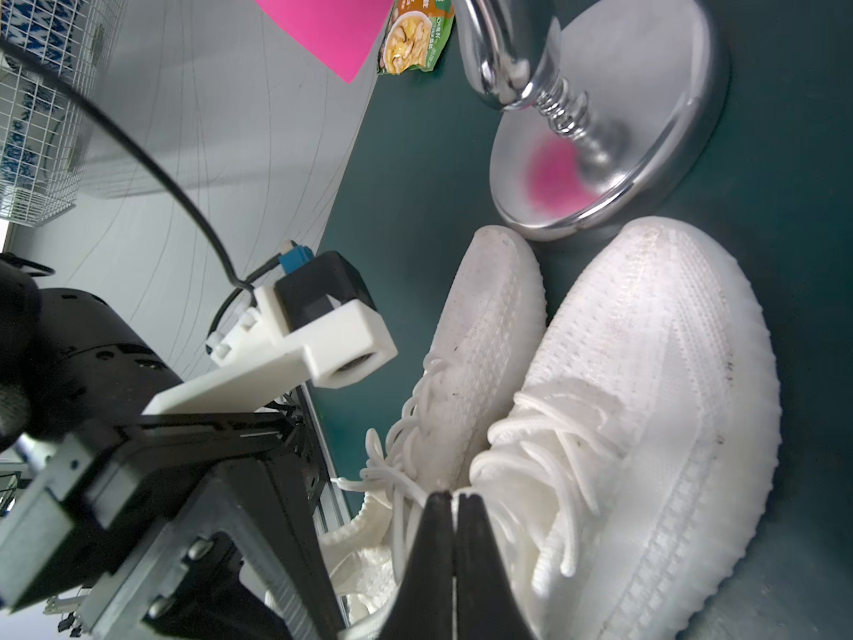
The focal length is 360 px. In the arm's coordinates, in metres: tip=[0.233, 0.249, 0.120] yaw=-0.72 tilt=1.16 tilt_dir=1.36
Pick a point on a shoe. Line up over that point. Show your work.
Shoe: at (622, 474)
Spot straight below the gripper: (553, 518)
Gap right in the image ≈ 0.018 m
Gap up in the image ≈ 0.013 m
Image right, in the arm's axes = (cos(yaw), sin(yaw)) = (cos(-0.72), sin(-0.72)) = (0.752, -0.659)
Image up, in the arm's axes = (-sin(yaw), cos(yaw)) = (0.659, 0.752)
Move = gap right × image right + gap up × image up = 0.018 × (0.752, -0.659) + 0.013 × (0.659, 0.752) = (0.022, -0.002) m
New position = tip + move = (0.233, 0.249) + (0.022, -0.002) = (0.255, 0.247) m
Distance to move = √(0.022² + (-0.002)²) = 0.022 m
Lined up before moving (within 0.02 m)? 0.022 ≥ 0.02, so no
